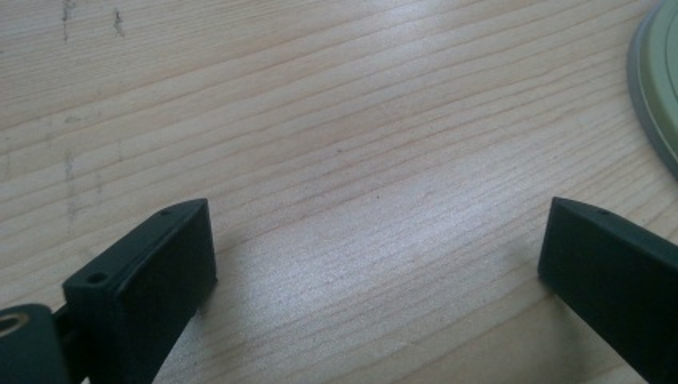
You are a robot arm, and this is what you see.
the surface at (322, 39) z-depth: 0.143 m.
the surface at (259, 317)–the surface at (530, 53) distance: 0.141 m.
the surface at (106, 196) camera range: 0.112 m.
